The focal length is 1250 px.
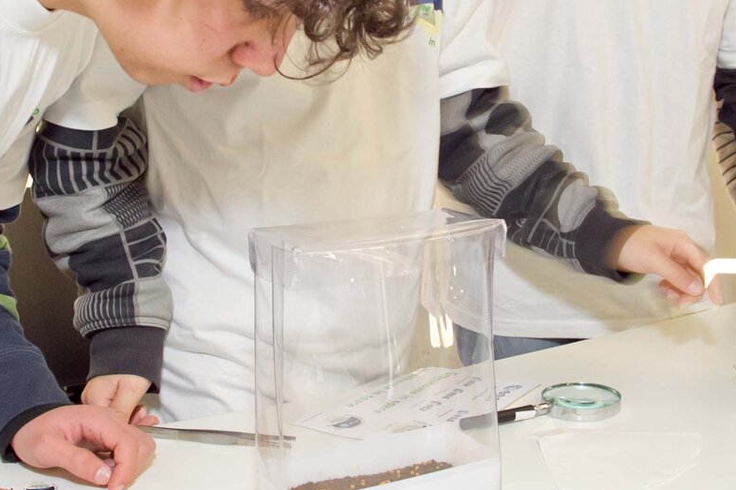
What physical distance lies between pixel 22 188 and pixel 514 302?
2.08ft

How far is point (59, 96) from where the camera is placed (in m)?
0.94

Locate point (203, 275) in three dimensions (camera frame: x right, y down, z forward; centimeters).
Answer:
(-14, 3, 111)

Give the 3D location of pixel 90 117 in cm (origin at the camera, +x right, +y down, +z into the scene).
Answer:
(-22, -10, 99)

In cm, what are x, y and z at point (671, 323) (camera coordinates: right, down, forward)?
(31, 8, 130)

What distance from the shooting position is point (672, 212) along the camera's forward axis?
1.43 m

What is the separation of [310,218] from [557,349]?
0.29 meters

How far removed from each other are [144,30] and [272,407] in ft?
0.80

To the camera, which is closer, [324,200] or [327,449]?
[327,449]

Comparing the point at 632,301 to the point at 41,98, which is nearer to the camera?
the point at 41,98

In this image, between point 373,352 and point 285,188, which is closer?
point 373,352

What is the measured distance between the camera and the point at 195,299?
1.10 metres

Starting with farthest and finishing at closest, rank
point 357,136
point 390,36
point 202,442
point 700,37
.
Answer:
point 700,37 → point 357,136 → point 202,442 → point 390,36

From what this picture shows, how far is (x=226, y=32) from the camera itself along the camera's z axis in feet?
2.31

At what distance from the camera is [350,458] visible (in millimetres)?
794

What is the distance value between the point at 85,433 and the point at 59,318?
71cm

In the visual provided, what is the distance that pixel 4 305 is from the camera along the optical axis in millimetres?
985

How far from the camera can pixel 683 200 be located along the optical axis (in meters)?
1.43

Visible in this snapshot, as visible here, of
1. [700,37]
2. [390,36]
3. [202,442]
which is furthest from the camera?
[700,37]

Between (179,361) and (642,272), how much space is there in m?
0.42

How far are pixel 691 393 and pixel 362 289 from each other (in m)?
0.40

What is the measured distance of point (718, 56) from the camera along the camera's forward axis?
1.48m

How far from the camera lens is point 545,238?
117 cm
